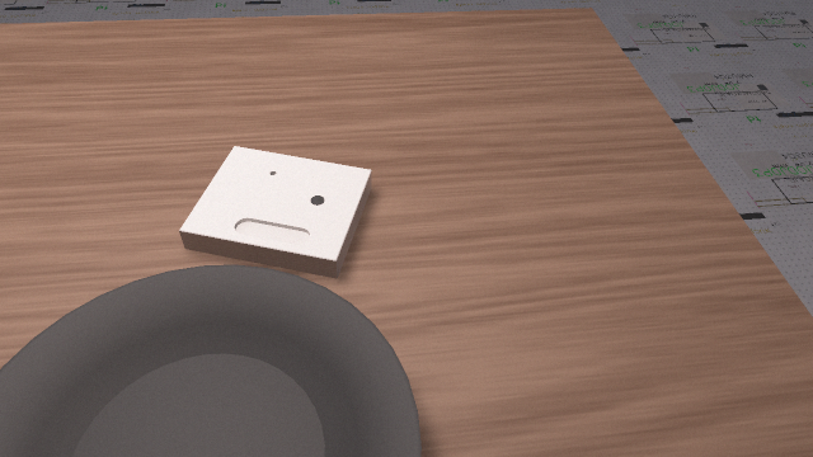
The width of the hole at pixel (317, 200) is 0.9 centimetres.
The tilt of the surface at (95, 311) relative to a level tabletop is 29 deg.
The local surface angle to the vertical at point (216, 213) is 90 deg.
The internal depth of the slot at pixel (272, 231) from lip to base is 0.3 centimetres.
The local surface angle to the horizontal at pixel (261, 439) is 0 deg.
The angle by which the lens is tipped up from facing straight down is 44 deg.
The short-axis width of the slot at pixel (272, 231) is 1.4 centimetres.
